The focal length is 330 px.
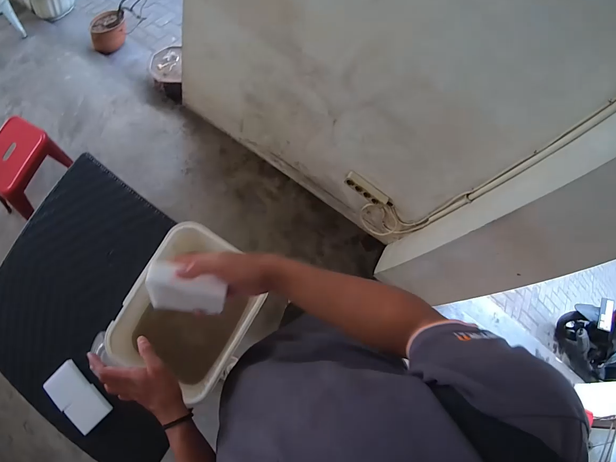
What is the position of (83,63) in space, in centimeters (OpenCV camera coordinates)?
(-151.5, -111.9, 160.9)

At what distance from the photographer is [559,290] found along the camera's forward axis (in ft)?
8.782

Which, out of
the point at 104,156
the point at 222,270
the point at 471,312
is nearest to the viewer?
the point at 222,270

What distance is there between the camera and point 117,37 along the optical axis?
4.873 feet

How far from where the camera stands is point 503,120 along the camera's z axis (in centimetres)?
79.8

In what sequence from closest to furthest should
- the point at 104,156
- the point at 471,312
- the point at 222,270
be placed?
1. the point at 222,270
2. the point at 104,156
3. the point at 471,312

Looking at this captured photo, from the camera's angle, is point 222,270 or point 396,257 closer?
point 222,270

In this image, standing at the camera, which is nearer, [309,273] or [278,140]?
[309,273]

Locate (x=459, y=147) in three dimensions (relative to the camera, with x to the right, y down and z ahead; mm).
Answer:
(501, -277, 983)

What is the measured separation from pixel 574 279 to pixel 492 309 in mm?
1945

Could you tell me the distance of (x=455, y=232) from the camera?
3.528 feet

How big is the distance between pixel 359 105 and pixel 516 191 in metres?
0.591

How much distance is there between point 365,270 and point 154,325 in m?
1.193

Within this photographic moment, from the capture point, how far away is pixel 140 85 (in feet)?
5.360

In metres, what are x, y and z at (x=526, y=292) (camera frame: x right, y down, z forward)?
(1.956, 0.558, 2.435)

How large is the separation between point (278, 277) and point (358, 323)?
0.388 feet

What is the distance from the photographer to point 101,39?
4.872 ft

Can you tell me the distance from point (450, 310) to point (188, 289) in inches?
68.21

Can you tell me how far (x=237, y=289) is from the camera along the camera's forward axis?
0.428 meters

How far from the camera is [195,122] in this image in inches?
66.26

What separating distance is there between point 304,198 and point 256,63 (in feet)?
2.532

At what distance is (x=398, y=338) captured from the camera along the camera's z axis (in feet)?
1.288
